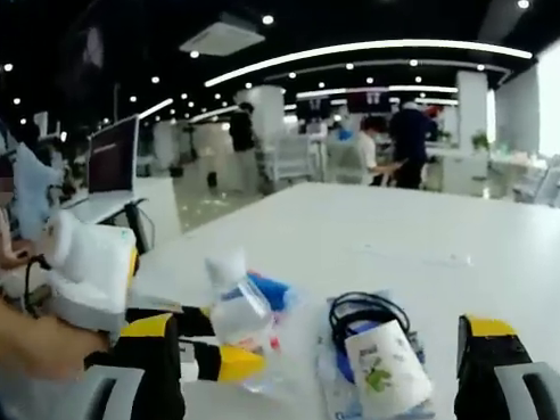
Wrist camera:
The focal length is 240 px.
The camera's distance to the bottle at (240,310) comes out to 0.18 m.
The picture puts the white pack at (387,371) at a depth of 0.15 m.
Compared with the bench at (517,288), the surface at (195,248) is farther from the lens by 0.35 m.
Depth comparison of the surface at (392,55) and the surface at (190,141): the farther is the surface at (190,141).
